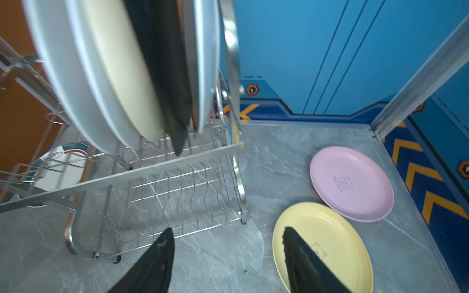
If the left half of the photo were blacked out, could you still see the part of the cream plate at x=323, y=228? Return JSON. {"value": "yes"}
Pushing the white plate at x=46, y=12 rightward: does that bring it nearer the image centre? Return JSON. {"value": "yes"}
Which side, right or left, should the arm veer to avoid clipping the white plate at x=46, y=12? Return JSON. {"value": "right"}
